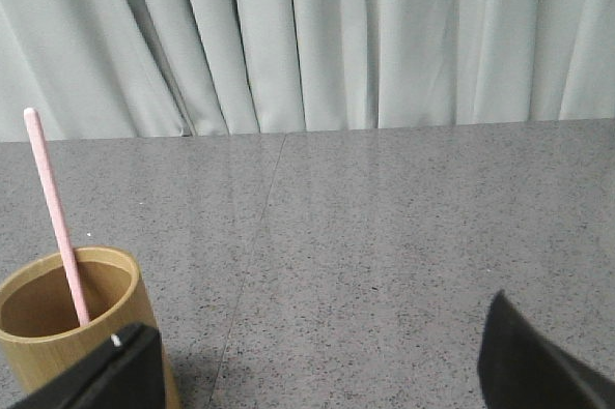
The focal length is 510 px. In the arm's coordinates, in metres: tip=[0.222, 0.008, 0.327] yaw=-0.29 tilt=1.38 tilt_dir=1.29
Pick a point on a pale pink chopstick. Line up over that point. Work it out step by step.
Pale pink chopstick: pixel (33, 124)
Where the gripper would land: below the picture
Offset right in the picture ≈ -0.167 m
Offset up in the picture ≈ 0.205 m
Picture right, in the arm's axes = (cos(yaw), sin(yaw)) = (cos(-0.29), sin(-0.29)) = (0.958, -0.286)
Picture up, in the arm's axes = (-sin(yaw), cos(yaw)) = (0.286, 0.958)
Move = offset right × picture right + offset up × picture up = -0.167 × (0.958, -0.286) + 0.205 × (0.286, 0.958) = (-0.101, 0.244) m
Target = tip + move = (0.222, 0.008) + (-0.101, 0.244) = (0.121, 0.252) m
Length of the move = √((-0.101)² + 0.244²) = 0.264 m
Lined up before moving (within 0.02 m)? 0.264 ≥ 0.02, so no
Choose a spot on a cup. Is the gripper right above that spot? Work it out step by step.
Cup: pixel (31, 318)
Where the gripper would land: below the picture
Offset right in the picture ≈ -0.183 m
Offset up in the picture ≈ 0.150 m
Picture right, in the arm's axes = (cos(yaw), sin(yaw)) = (cos(-0.29), sin(-0.29)) = (0.958, -0.286)
Picture up, in the arm's axes = (-sin(yaw), cos(yaw)) = (0.286, 0.958)
Move = offset right × picture right + offset up × picture up = -0.183 × (0.958, -0.286) + 0.150 × (0.286, 0.958) = (-0.132, 0.196) m
Target = tip + move = (0.222, 0.008) + (-0.132, 0.196) = (0.090, 0.204) m
Length of the move = √((-0.132)² + 0.196²) = 0.236 m
Lined up (within 0.02 m)? 0.236 ≥ 0.02, so no
